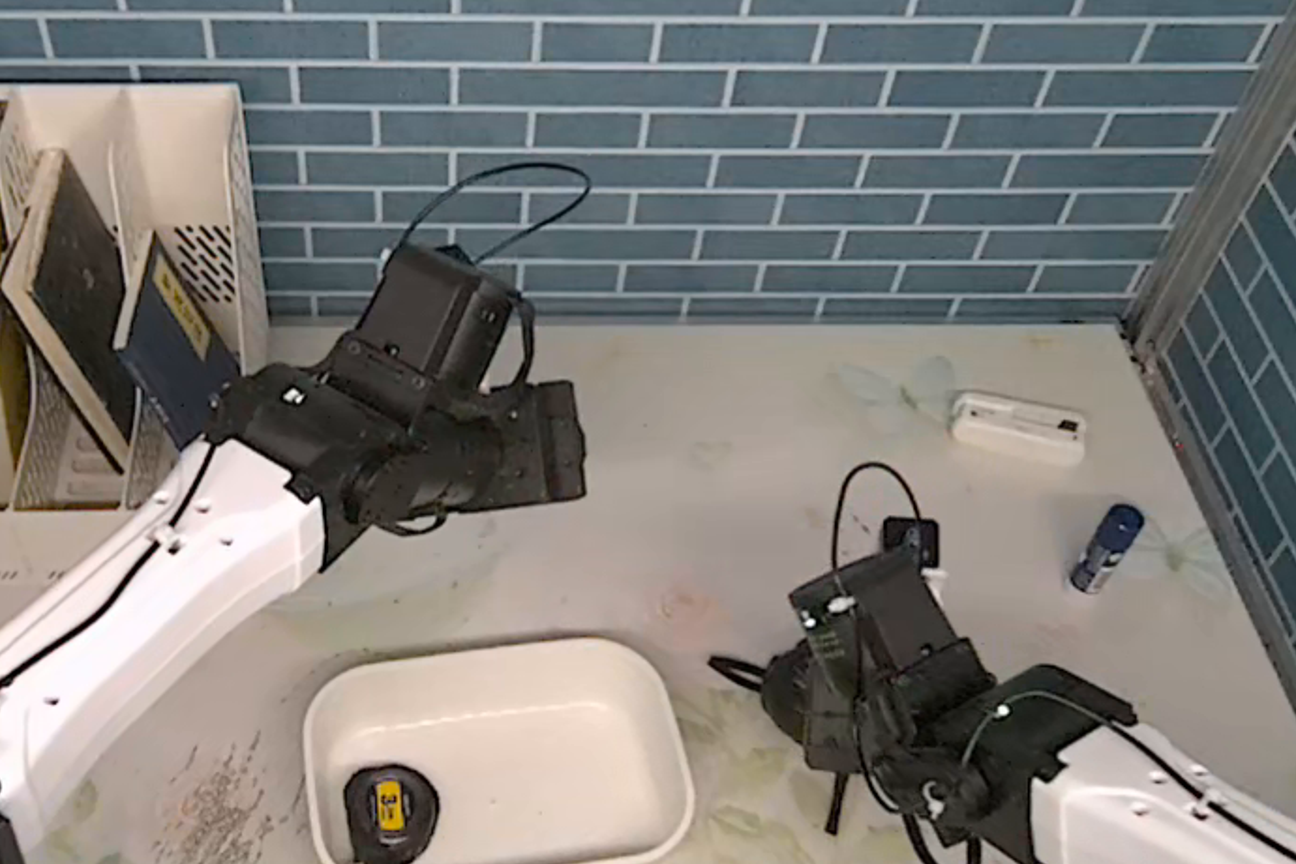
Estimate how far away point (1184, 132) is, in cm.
111.6
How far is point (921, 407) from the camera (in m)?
1.182
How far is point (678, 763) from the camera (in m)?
0.896
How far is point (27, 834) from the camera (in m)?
0.487
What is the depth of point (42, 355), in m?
1.019
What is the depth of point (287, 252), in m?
1.191
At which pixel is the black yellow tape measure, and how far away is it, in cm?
(391, 808), 90.5 cm
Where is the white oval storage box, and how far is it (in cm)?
(550, 759), 96.2 cm
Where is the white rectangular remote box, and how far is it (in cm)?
(1034, 428), 113.8 cm
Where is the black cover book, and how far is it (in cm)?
(66, 289), 101.0 cm
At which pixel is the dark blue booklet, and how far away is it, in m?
(173, 351), 1.069 m
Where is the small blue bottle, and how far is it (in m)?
(1122, 525), 0.988 m
